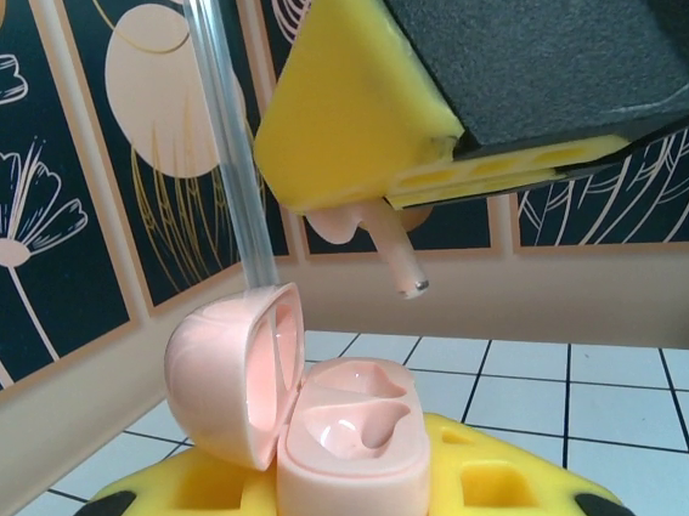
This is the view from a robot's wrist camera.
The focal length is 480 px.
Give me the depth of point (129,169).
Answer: The camera is 65.7 cm from point (129,169).
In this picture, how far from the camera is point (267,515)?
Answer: Somewhere near 6.0 cm.
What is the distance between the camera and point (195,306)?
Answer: Around 75.7 cm.
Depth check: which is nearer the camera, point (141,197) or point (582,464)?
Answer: Point (582,464), by the look of it.
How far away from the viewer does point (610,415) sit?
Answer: Looks like 47.1 cm.
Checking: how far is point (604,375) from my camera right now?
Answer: The camera is 53.8 cm from point (604,375).
